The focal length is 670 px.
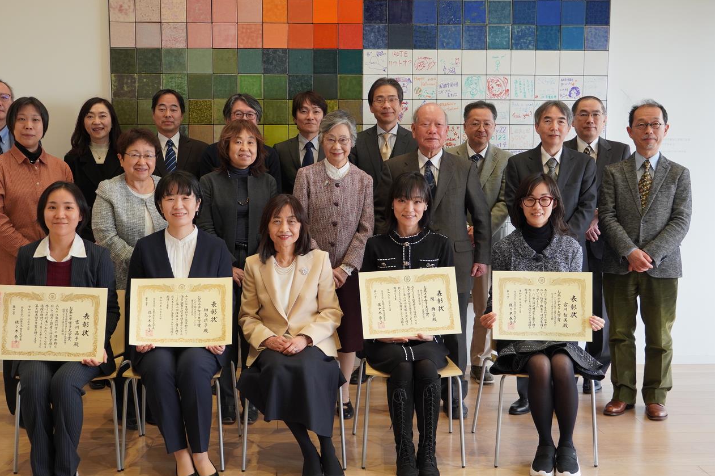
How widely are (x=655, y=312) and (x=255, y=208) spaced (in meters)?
2.35

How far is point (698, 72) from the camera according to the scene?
4902mm

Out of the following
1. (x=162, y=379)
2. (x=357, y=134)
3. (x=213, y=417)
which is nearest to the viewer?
(x=162, y=379)

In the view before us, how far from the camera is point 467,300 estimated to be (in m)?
3.80

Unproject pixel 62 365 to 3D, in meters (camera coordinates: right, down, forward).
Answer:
(-1.32, 0.57, 2.93)

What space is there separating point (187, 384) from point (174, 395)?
79 mm

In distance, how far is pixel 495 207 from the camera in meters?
4.12

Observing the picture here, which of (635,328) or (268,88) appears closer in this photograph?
(635,328)

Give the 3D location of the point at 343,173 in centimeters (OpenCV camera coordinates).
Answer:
(-8, -35, 360)

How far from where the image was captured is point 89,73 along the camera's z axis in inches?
180

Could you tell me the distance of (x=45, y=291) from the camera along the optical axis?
9.48 ft

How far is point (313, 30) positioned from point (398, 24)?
60 cm

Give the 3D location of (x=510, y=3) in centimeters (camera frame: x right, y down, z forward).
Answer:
(108, -166, 476)

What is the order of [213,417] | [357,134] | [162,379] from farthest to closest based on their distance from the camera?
[357,134]
[213,417]
[162,379]

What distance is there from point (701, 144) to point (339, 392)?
3514 millimetres

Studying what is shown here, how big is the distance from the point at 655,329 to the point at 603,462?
104cm

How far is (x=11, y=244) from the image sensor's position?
3765 mm

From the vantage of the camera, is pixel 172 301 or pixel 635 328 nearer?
pixel 172 301

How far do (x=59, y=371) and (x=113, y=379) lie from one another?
28cm

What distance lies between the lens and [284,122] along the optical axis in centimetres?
473

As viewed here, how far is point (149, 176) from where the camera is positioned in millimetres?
3562

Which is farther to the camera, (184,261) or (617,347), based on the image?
(617,347)

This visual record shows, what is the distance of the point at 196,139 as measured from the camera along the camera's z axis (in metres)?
4.54
